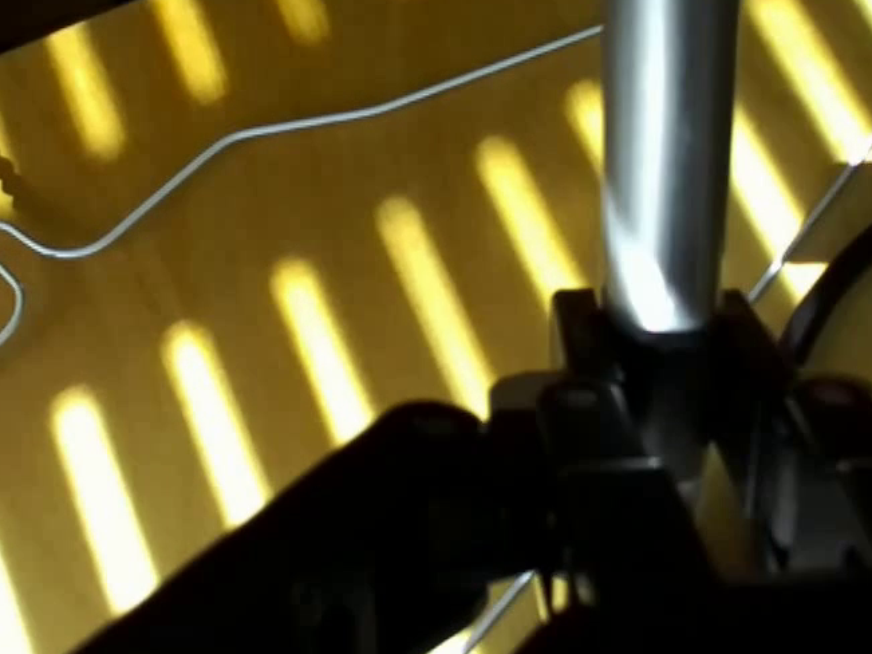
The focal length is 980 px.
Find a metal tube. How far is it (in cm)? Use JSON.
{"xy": [678, 42], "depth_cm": 12.9}
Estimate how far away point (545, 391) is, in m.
0.130
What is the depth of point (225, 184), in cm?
24.0
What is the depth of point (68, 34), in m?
0.249
